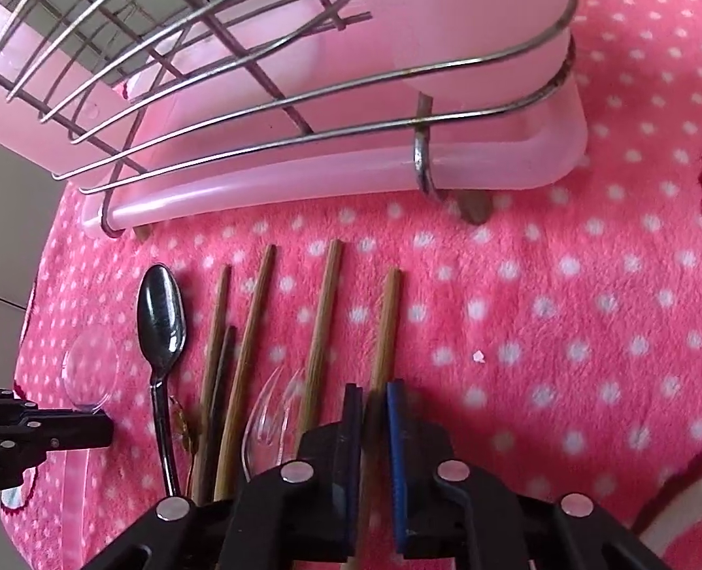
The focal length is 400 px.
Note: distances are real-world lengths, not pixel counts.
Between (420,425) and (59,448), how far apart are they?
0.18 metres

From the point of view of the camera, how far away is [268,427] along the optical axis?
0.468 feet

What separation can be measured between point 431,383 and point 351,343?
32 mm

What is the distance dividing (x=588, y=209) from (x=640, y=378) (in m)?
0.06

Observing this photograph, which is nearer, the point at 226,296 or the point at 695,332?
the point at 695,332

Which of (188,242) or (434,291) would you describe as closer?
(434,291)

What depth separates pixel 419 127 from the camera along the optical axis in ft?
0.36

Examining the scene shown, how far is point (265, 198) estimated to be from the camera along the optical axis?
0.14 metres

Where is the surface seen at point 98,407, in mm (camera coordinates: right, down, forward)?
(-146, 69, 191)

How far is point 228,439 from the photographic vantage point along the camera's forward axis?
142 mm

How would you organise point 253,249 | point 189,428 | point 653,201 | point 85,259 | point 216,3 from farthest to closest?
point 85,259
point 253,249
point 189,428
point 653,201
point 216,3

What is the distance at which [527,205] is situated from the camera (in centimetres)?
13.2

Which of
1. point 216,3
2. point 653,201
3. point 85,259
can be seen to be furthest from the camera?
point 85,259

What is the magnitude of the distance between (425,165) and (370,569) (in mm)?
132

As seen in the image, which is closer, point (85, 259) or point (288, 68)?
point (288, 68)

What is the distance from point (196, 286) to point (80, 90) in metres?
0.11

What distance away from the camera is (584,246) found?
0.12 meters

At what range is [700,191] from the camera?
0.10 meters

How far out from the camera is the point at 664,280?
0.10 meters

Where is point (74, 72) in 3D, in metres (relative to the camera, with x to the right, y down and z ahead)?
(-0.146, -0.110, 0.151)

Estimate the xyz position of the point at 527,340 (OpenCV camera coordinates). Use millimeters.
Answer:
(55, 17, 116)

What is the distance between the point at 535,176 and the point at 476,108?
26mm

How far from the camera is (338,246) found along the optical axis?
0.16 meters
